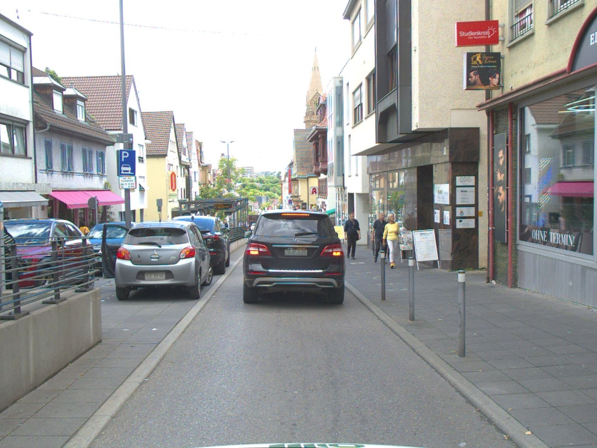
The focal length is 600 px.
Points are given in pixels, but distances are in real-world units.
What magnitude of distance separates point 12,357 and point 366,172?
28405mm

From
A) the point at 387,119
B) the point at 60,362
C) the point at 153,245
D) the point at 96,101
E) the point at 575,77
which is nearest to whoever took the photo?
the point at 60,362

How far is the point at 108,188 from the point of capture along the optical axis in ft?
142

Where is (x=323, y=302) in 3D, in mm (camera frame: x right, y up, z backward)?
(464, -1376, -11124)

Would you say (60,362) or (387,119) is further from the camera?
(387,119)

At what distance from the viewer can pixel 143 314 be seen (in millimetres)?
9926

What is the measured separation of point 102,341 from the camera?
744 cm

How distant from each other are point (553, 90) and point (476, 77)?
228cm

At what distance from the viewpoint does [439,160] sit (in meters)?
17.0

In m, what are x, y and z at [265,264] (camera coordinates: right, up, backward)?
(-0.57, -0.67, -10.51)

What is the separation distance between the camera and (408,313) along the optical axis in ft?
32.2

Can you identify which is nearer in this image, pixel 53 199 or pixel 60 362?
pixel 60 362

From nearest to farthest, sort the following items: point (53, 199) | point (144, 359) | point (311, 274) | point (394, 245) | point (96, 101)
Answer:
point (144, 359) < point (311, 274) < point (394, 245) < point (53, 199) < point (96, 101)

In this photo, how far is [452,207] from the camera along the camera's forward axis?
1640 centimetres

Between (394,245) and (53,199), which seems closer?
(394,245)

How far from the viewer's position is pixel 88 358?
21.7 ft

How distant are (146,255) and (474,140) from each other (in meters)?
9.32

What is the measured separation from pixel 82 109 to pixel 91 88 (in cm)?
1057

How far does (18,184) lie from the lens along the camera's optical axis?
26419 millimetres

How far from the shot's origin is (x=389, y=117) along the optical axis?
1998cm

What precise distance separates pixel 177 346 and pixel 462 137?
11.1 m

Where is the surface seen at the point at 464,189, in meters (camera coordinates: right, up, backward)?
(4.47, 0.88, -16.29)

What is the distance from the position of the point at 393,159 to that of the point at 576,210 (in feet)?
81.5
